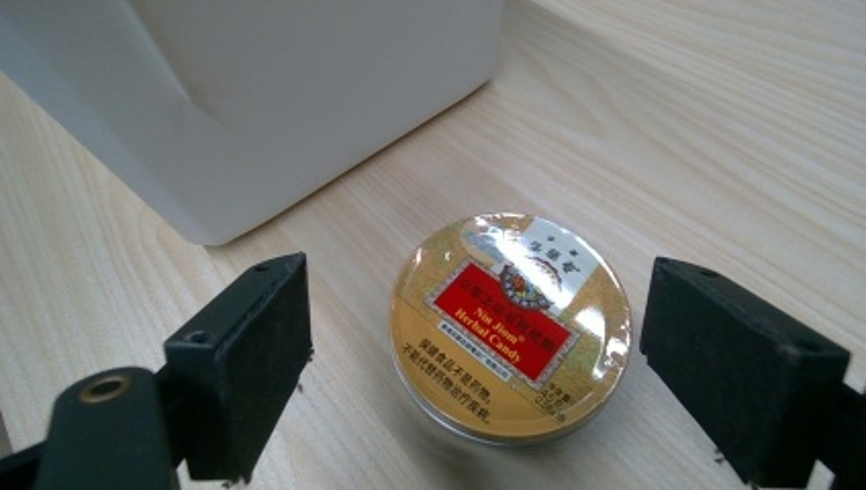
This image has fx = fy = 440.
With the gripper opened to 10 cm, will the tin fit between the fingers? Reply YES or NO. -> YES
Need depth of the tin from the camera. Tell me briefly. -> Somewhere near 12.5 cm.
